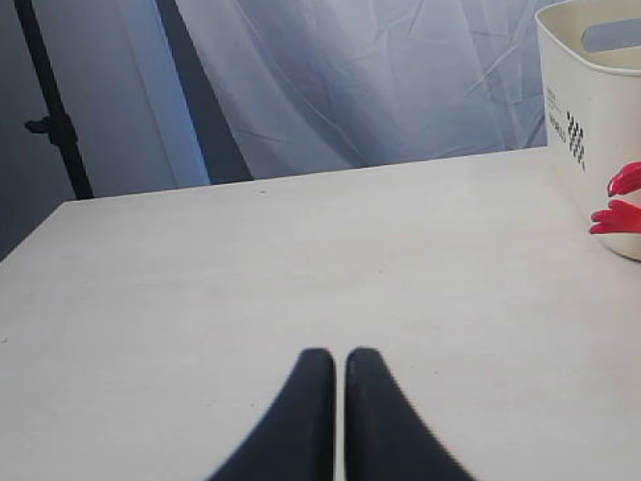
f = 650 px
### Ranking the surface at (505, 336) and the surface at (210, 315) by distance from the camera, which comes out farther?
the surface at (210, 315)

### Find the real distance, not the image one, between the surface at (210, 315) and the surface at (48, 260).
~22.7 cm

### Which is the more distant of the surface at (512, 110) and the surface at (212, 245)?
the surface at (512, 110)

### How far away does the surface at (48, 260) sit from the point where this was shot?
~63.8 cm

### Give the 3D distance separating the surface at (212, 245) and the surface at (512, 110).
~42.6 cm

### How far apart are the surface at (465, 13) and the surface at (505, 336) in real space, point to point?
~47.0 cm

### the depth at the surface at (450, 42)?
~77.7 cm

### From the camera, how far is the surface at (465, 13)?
~75.4 cm

